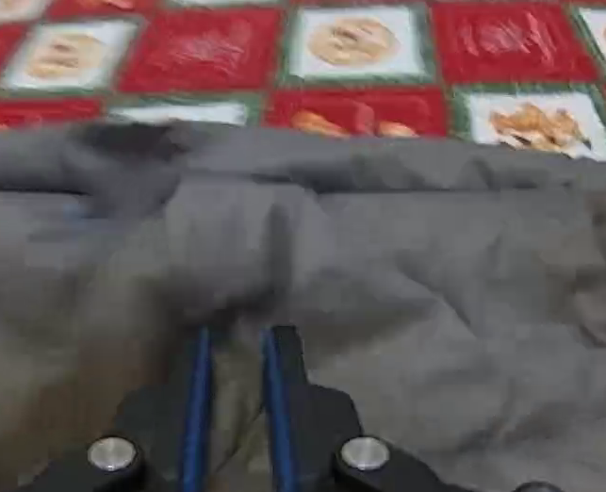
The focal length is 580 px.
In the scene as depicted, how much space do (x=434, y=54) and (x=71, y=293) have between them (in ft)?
0.82

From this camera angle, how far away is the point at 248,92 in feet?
1.01

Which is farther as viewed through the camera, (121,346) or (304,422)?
(121,346)

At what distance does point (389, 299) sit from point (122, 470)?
101 mm

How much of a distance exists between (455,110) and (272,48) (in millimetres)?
119

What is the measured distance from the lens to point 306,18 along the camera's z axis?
1.169 feet

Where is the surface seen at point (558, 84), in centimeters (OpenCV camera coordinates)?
(14.4, -8.6, 29.5)

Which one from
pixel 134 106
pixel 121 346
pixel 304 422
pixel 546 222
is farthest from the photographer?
pixel 134 106

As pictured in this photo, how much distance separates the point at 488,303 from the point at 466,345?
0.02 meters

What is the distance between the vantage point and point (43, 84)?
0.34m

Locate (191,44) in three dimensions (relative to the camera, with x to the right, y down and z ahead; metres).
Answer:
(-0.068, -0.126, 0.346)

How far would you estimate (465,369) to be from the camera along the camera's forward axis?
15.3 cm

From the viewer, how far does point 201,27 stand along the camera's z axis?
14.18 inches

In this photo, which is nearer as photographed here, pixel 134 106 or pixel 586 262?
pixel 586 262

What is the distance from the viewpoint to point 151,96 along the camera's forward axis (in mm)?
315

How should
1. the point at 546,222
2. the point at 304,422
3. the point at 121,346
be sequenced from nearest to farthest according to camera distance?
the point at 304,422 < the point at 121,346 < the point at 546,222

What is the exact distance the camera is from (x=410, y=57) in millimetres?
318

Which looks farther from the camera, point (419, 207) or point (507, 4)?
point (507, 4)

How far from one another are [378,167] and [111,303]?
0.337ft

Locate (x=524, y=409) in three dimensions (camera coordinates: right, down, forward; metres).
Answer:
(0.060, 0.044, 0.146)

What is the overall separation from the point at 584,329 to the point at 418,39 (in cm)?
22.2

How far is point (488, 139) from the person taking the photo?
27.1 centimetres

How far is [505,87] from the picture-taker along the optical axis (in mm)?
297
